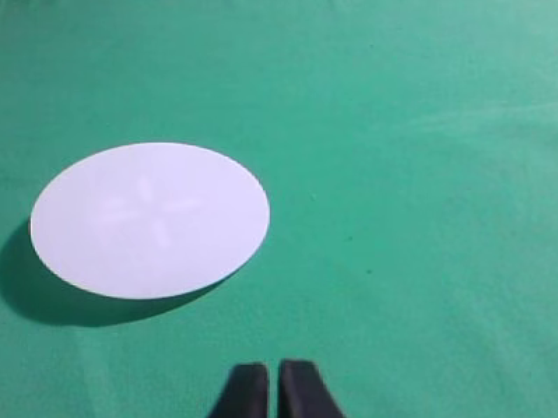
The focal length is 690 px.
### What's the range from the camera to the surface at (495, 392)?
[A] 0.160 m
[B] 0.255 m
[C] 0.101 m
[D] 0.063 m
[B]

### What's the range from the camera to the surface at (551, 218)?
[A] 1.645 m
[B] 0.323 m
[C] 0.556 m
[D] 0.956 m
[B]

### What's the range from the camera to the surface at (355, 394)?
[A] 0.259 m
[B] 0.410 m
[A]

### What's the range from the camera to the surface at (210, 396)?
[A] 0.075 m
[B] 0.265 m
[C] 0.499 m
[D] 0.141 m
[B]

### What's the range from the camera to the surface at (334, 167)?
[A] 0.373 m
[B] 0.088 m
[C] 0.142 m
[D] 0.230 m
[A]

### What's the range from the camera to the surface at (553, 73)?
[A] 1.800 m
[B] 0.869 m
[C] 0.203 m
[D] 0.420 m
[D]

